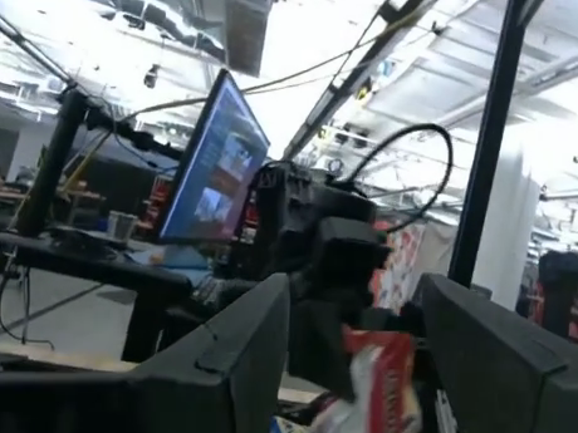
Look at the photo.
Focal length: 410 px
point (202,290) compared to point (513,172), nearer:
Point (202,290)
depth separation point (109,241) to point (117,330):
220 centimeters
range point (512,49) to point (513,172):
359 centimeters
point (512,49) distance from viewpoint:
73 centimeters
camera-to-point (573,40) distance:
290 centimeters
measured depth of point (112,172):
493 centimeters
